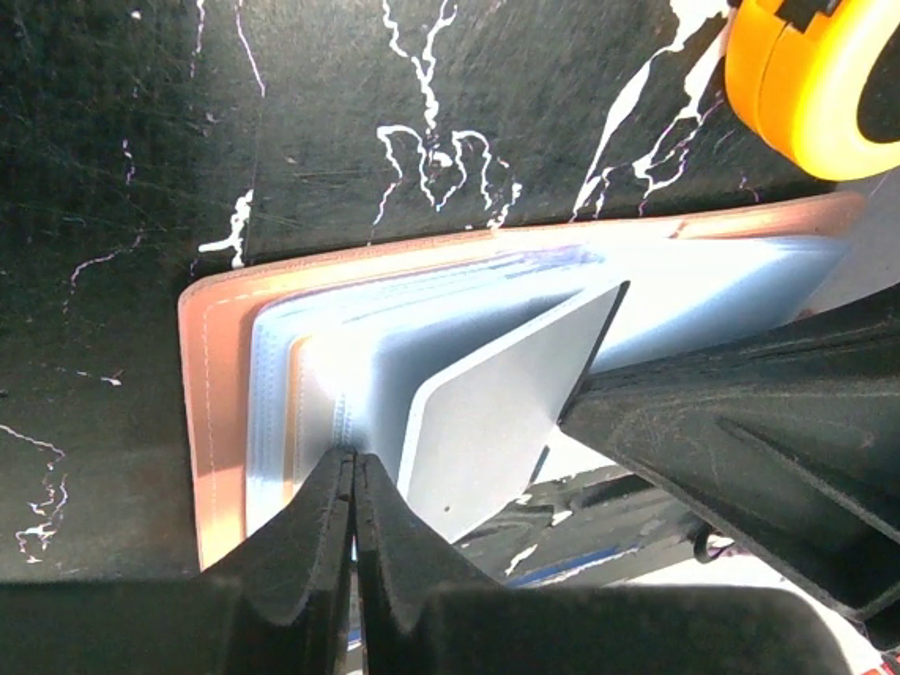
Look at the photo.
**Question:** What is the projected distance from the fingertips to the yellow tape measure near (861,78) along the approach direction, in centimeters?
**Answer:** The along-axis distance from the fingertips to the yellow tape measure near (861,78) works out to 1.5 centimeters.

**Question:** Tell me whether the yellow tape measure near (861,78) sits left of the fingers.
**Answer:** no

